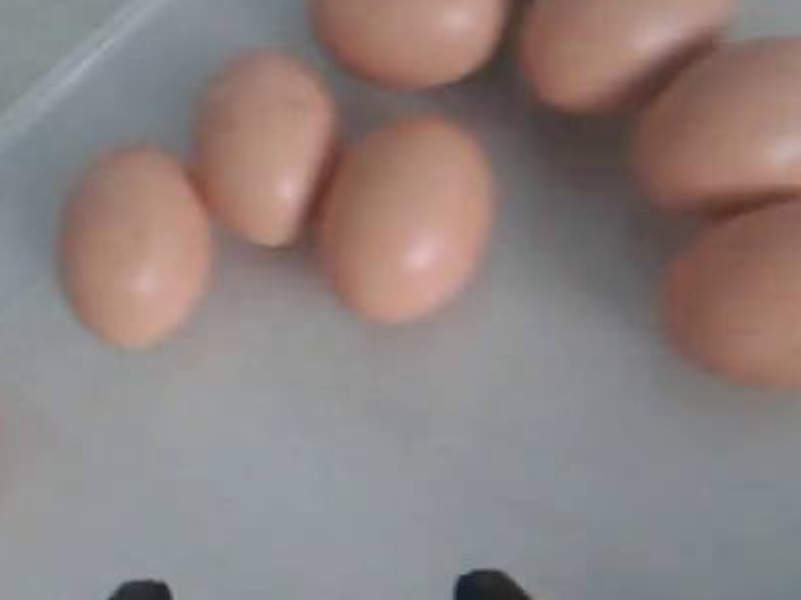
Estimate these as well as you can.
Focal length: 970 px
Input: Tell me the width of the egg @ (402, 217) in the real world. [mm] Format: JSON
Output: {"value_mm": 46}
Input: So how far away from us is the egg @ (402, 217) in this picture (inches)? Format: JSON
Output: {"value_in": 9.5}
